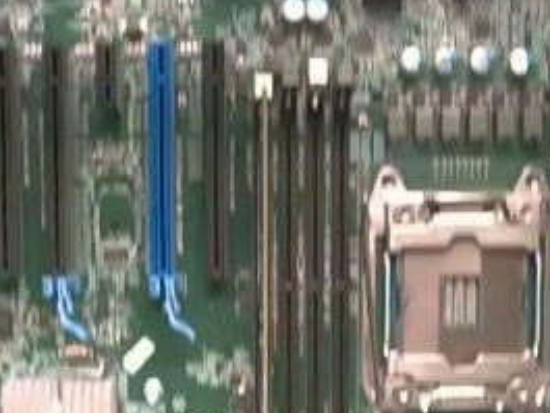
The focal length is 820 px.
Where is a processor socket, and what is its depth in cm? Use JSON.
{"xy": [461, 262], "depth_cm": 31.8}
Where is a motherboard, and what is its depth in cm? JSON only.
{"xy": [295, 216], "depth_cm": 31.9}
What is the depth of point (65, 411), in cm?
32.1
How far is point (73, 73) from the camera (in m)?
0.32
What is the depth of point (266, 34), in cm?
31.8
